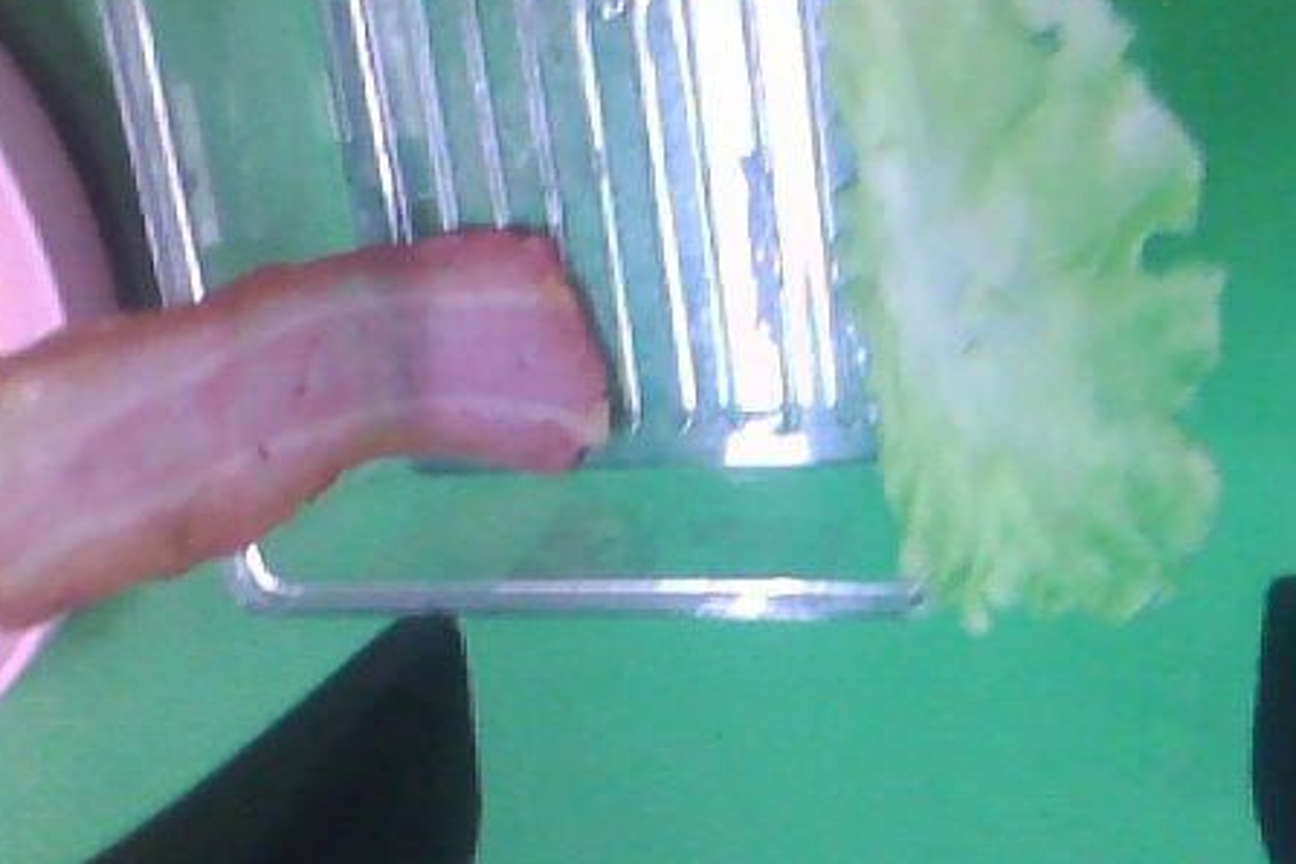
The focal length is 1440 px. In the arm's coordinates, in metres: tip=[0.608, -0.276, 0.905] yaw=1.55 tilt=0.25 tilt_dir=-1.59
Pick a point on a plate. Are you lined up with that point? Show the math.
Plate: at (36, 233)
Going straight down, the gripper lands at: (974, 345)
Gap right in the picture ≈ -0.179 m
Gap up in the picture ≈ -0.011 m (measured in the arm's xy plane; from this camera angle, the point appears above the landing spot)
Picture right, in the arm's axes = (cos(yaw), sin(yaw)) = (cos(1.55), sin(1.55)) = (0.021, 1.000)
Picture up, in the arm's axes = (-sin(yaw), cos(yaw)) = (-1.000, 0.021)
Move = gap right * picture right + gap up * picture up = -0.179 * (0.021, 1.000) + (-0.011) * (-1.000, 0.021) = (0.007, -0.179) m
Target = tip + move = (0.608, -0.276) + (0.007, -0.179) = (0.615, -0.455) m
Distance to move = sqrt(0.007^2 + (-0.179)^2) = 0.179 m
Lined up (within 0.02 m)? 0.179 >= 0.02, so no
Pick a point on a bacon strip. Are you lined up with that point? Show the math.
Bacon strip: at (126, 450)
Going straight down, the gripper lands at: (974, 345)
Gap right in the picture ≈ -0.136 m
Gap up in the picture ≈ -0.033 m
Picture right, in the arm's axes = (cos(yaw), sin(yaw)) = (cos(1.55), sin(1.55)) = (0.021, 1.000)
Picture up, in the arm's axes = (-sin(yaw), cos(yaw)) = (-1.000, 0.021)
Move = gap right * picture right + gap up * picture up = -0.136 * (0.021, 1.000) + (-0.033) * (-1.000, 0.021) = (0.030, -0.137) m
Target = tip + move = (0.608, -0.276) + (0.030, -0.137) = (0.638, -0.413) m
Distance to move = sqrt(0.030^2 + (-0.137)^2) = 0.140 m
Lined up (within 0.02 m)? 0.140 >= 0.02, so no
